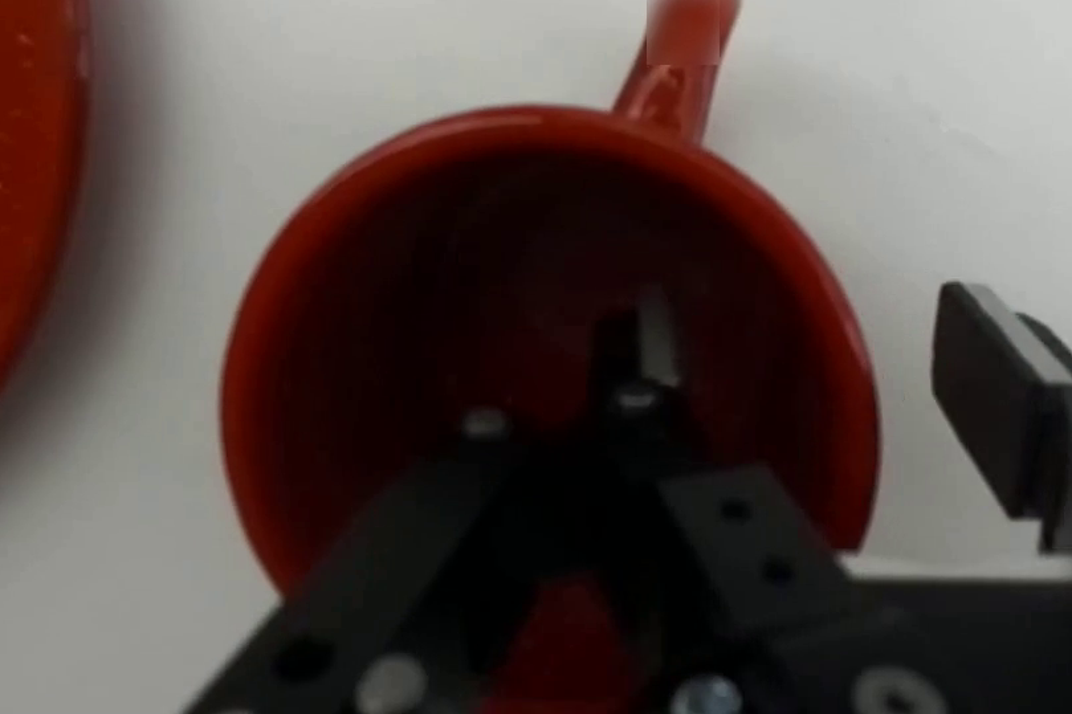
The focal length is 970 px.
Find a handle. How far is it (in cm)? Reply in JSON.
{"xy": [696, 7], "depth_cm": 19.1}
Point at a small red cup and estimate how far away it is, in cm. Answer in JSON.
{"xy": [496, 232], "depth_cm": 20.8}
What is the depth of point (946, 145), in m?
0.205
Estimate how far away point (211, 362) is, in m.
0.227
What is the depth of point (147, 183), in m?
0.222
